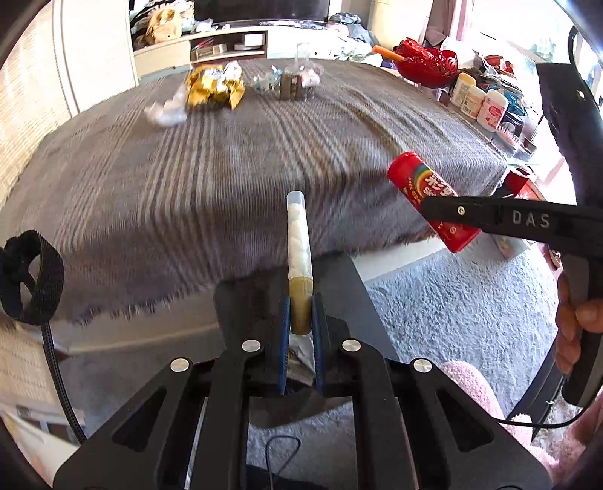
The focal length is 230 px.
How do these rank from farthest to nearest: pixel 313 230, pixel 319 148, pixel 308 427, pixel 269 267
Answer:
pixel 308 427
pixel 269 267
pixel 313 230
pixel 319 148

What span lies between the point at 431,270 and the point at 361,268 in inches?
10.40

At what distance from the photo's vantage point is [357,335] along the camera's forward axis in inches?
10.30

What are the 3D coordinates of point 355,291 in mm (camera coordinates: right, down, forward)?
(70, 64, 295)

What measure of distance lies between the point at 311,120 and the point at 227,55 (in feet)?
4.899

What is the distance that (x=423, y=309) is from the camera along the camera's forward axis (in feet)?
1.740

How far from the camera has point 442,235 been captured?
0.497 ft

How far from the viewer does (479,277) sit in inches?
23.58

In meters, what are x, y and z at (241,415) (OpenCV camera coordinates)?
(-0.015, 0.043, 0.045)

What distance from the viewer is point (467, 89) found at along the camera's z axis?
0.372 metres

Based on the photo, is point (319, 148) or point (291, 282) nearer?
point (291, 282)

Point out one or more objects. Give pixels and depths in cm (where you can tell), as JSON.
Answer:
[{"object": "clear tube", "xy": [297, 241]}, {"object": "yellow wrapper", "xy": [214, 88], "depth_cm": 20.5}, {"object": "plaid-covered table", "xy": [225, 161], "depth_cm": 18.1}, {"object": "dark bin", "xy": [350, 297], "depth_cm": 29.0}, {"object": "clear plastic scrap", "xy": [165, 112]}, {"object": "grey carpet", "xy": [452, 301], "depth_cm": 54.7}]

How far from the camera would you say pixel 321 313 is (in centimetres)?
9.5

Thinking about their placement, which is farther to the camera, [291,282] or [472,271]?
[472,271]

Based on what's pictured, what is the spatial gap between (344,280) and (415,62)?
606 mm

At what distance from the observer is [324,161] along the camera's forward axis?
19.1 cm

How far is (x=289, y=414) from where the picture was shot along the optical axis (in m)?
0.204

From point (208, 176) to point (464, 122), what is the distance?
0.475 meters
